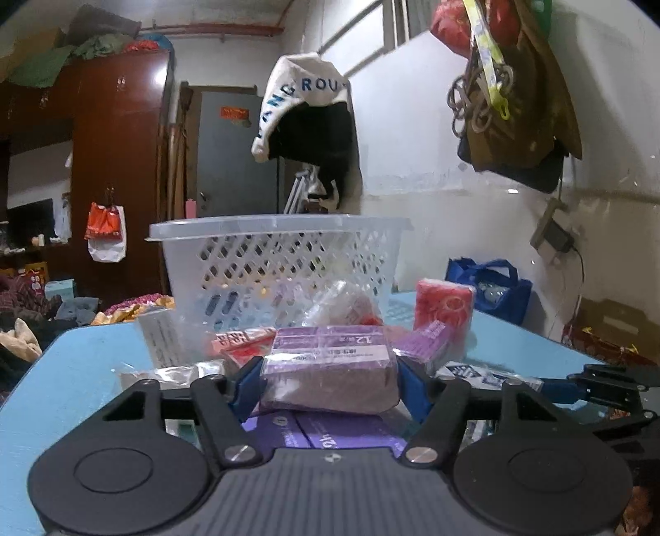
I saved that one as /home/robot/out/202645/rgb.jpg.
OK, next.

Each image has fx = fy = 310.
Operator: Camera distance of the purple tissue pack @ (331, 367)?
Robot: The camera is 12.9 cm from the purple tissue pack @ (331, 367).
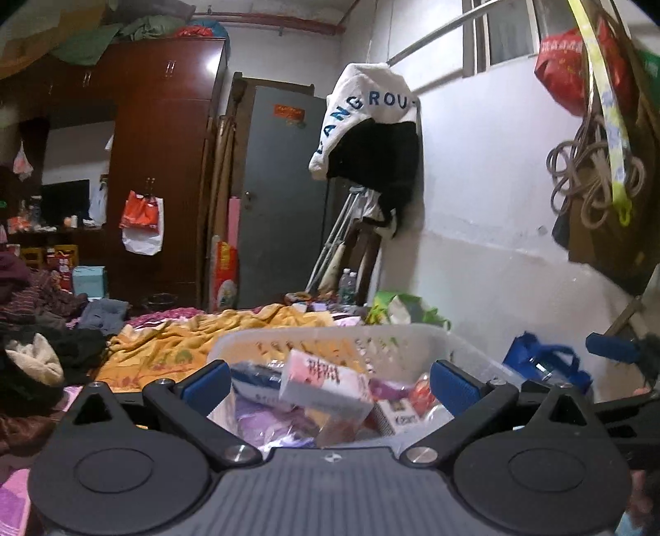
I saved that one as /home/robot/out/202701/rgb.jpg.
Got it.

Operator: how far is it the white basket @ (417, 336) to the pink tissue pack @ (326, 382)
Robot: Close to 19.1 cm.
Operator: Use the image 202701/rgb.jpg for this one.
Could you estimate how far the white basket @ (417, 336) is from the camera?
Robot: 38.1 cm.
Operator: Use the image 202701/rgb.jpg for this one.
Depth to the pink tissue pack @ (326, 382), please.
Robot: About 22.9 cm.
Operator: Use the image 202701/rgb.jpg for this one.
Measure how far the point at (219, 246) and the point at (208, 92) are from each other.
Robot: Estimated: 124.6 cm.
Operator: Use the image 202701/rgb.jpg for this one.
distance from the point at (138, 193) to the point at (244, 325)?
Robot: Close to 158.3 cm.
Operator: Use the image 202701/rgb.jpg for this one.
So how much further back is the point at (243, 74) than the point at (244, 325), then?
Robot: The point at (243, 74) is farther by 110.5 cm.
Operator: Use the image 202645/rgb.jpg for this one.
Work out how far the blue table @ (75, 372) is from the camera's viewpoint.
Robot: That's 21.5 cm.
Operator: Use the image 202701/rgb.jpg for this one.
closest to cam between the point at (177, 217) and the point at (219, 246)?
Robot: The point at (177, 217) sits closer.
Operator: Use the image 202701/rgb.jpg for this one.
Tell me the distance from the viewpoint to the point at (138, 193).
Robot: It's about 188.1 cm away.
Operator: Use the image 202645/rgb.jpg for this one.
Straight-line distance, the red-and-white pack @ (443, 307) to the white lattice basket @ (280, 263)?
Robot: They're about 15.2 cm apart.
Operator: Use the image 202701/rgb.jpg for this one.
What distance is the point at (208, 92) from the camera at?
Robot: The camera is 180.5 cm from the point at (208, 92).
